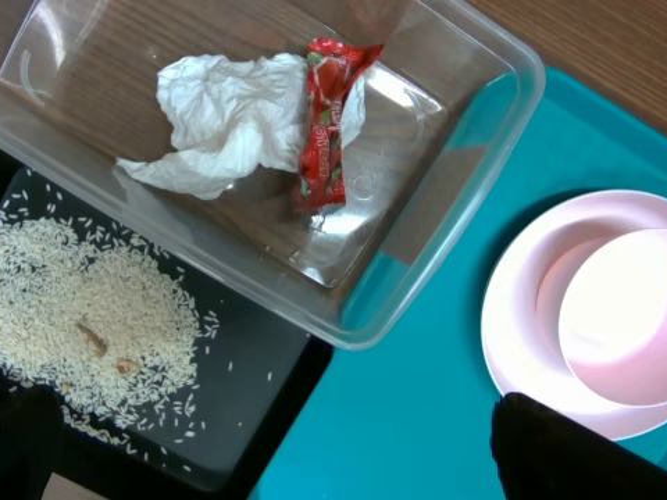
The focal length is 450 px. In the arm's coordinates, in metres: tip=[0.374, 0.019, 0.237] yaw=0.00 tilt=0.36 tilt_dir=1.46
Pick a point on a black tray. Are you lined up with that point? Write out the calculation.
Black tray: pixel (260, 342)
Where the gripper would land: (267, 282)
Offset right in the image ~ -0.003 m
Offset up in the image ~ -0.060 m
Image right, in the arm's axes = (cos(yaw), sin(yaw)) = (cos(0.00), sin(0.00)) = (1.000, 0.000)
Image up, in the arm's axes = (-sin(yaw), cos(yaw)) = (0.000, 1.000)
Move = offset right * image right + offset up * image up = -0.003 * (1.000, 0.000) + (-0.060) * (0.000, 1.000) = (-0.003, -0.060) m
Goal = tip + move = (0.374, 0.019) + (-0.003, -0.060) = (0.371, -0.041) m
Length of the move = sqrt((-0.003)**2 + (-0.060)**2) = 0.060 m
Lined up (within 0.02 m)? 0.060 >= 0.02, so no
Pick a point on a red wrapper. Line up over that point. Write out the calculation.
Red wrapper: pixel (341, 61)
Where the gripper would land: (267, 282)
Offset right in the image ~ 0.049 m
Offset up in the image ~ 0.139 m
Image right, in the arm's axes = (cos(yaw), sin(yaw)) = (cos(0.00), sin(0.00)) = (1.000, 0.000)
Image up, in the arm's axes = (-sin(yaw), cos(yaw)) = (0.000, 1.000)
Move = offset right * image right + offset up * image up = 0.049 * (1.000, 0.000) + 0.139 * (0.000, 1.000) = (0.049, 0.139) m
Goal = tip + move = (0.374, 0.019) + (0.049, 0.139) = (0.423, 0.158) m
Length of the move = sqrt(0.049**2 + 0.139**2) = 0.147 m
Lined up already (within 0.02 m)? 0.147 >= 0.02, so no
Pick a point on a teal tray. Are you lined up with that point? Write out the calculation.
Teal tray: pixel (386, 438)
Where the gripper would land: (267, 282)
Offset right in the image ~ 0.096 m
Offset up in the image ~ -0.138 m
Image right, in the arm's axes = (cos(yaw), sin(yaw)) = (cos(0.00), sin(0.00)) = (1.000, 0.000)
Image up, in the arm's axes = (-sin(yaw), cos(yaw)) = (0.000, 1.000)
Move = offset right * image right + offset up * image up = 0.096 * (1.000, 0.000) + (-0.138) * (0.000, 1.000) = (0.096, -0.138) m
Goal = tip + move = (0.374, 0.019) + (0.096, -0.138) = (0.470, -0.119) m
Length of the move = sqrt(0.096**2 + (-0.138)**2) = 0.168 m
Lined up (within 0.02 m)? 0.168 >= 0.02, so no
